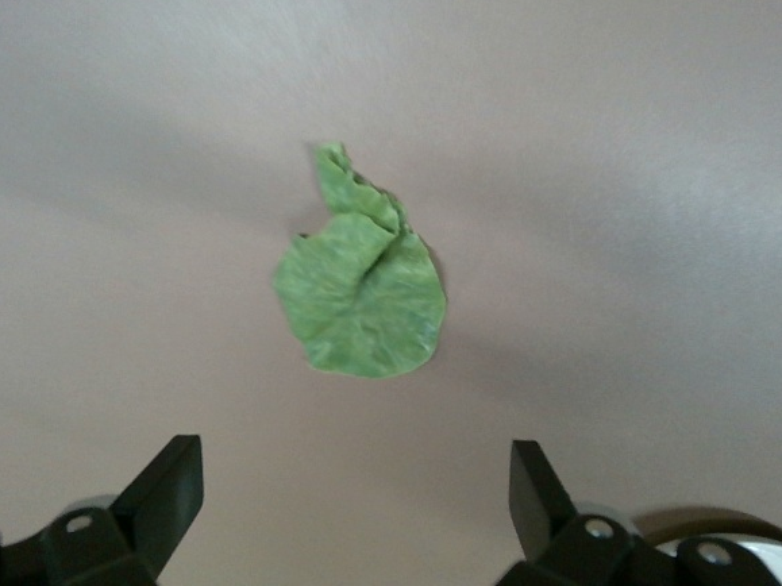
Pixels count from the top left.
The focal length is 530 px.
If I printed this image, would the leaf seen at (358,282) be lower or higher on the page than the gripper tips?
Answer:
higher
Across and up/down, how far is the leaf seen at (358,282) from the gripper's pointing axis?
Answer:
0.9 cm to the left, then 3.9 cm up
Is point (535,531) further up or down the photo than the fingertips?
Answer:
down
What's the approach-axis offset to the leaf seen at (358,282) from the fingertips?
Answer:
15.9 cm
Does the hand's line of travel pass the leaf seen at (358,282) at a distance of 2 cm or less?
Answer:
nope
